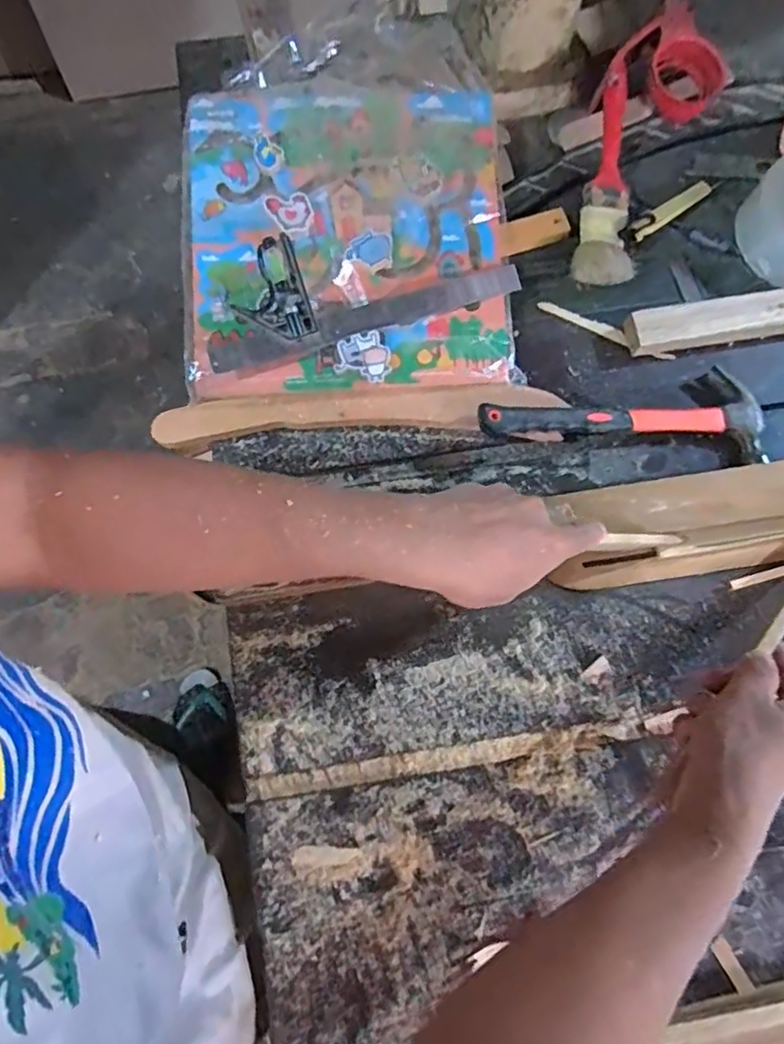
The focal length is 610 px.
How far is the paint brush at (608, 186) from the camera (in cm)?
60.6
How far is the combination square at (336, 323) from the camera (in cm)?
57.4
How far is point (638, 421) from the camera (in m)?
0.559
